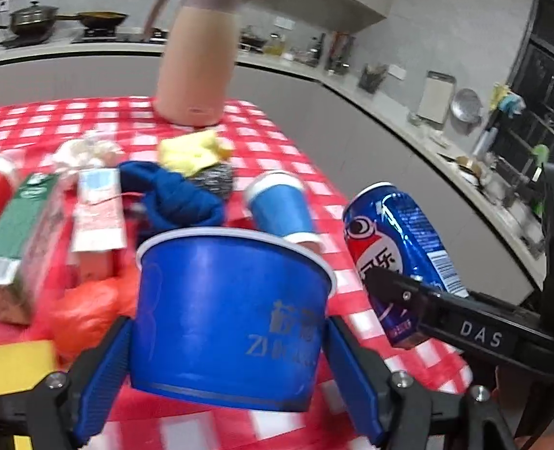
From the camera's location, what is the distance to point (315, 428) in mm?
180

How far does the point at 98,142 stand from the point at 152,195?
0.098m

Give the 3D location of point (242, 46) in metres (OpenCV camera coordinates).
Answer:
(-0.185, -1.222, 1.765)

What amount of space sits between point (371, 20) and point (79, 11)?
86.20 inches

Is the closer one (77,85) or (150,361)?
(150,361)

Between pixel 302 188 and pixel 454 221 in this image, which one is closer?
pixel 302 188

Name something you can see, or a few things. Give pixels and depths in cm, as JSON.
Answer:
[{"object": "blue paper bowl", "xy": [232, 314], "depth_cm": 7.8}, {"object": "orange plastic bag", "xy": [86, 314], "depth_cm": 14.5}, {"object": "blue paper cup", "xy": [280, 207], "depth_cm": 27.6}, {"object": "green carton", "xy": [20, 246], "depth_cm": 14.5}, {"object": "pink jug", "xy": [195, 61], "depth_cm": 39.6}]

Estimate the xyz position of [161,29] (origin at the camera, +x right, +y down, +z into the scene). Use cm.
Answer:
(-65.9, -124.4, 146.0)

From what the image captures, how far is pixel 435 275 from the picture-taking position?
158mm

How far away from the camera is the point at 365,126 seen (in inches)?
62.63

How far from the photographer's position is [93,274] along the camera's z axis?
180 millimetres

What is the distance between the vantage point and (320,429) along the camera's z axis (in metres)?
0.181

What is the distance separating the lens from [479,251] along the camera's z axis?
1.077 meters

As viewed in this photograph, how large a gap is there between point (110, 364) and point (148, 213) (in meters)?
0.189

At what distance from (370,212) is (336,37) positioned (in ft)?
8.316

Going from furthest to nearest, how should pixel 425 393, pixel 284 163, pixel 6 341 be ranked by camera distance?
1. pixel 284 163
2. pixel 6 341
3. pixel 425 393

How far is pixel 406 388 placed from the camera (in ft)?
0.225

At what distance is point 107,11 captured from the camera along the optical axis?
121.9cm
